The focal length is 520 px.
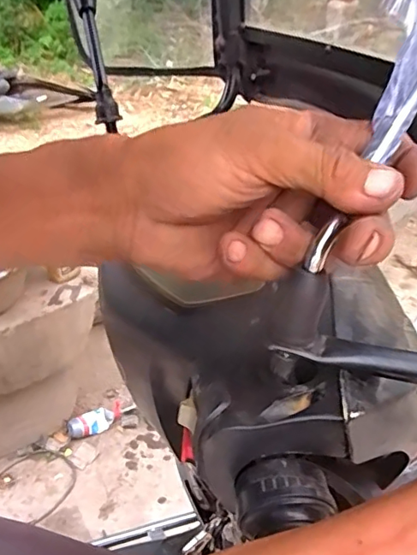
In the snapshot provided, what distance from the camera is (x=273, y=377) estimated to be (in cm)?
26.4

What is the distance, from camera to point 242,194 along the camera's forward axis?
9.72 inches

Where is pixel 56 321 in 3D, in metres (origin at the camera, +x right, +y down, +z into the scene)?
(-0.409, 0.128, 1.358)

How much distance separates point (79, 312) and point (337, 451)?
1228 millimetres

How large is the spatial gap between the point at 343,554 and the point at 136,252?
6.68 inches

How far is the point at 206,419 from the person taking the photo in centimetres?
25.0

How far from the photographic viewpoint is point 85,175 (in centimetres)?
27.5

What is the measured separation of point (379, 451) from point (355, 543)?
3.79 inches

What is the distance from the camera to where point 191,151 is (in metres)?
0.243

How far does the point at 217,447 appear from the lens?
0.245 metres

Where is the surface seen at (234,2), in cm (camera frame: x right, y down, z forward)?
(1.8, -25.9, 60.3)

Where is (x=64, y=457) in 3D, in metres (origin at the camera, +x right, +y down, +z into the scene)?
(-0.446, 0.556, 1.483)

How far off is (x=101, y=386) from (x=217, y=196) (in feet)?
5.297

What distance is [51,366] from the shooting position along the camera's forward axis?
4.588 feet

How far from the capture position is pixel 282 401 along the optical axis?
9.87 inches

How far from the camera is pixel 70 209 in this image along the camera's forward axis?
28.2 centimetres

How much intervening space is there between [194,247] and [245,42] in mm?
411

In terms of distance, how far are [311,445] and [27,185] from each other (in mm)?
206
